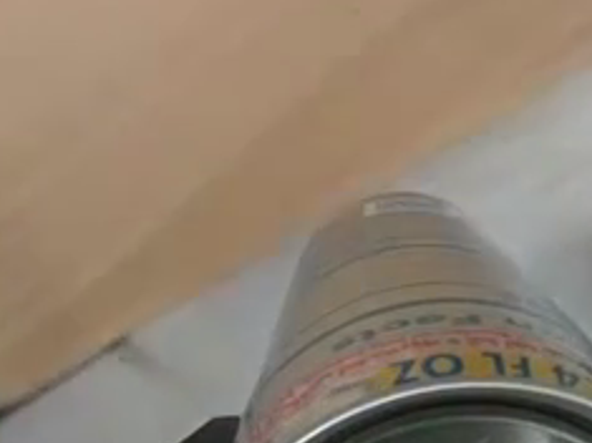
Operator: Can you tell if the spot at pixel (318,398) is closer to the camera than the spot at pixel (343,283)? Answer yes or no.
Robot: Yes
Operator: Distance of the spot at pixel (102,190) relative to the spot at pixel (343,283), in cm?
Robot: 12.1
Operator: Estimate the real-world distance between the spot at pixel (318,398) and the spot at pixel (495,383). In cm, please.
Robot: 1.7
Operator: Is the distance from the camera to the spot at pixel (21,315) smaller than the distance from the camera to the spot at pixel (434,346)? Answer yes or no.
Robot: No
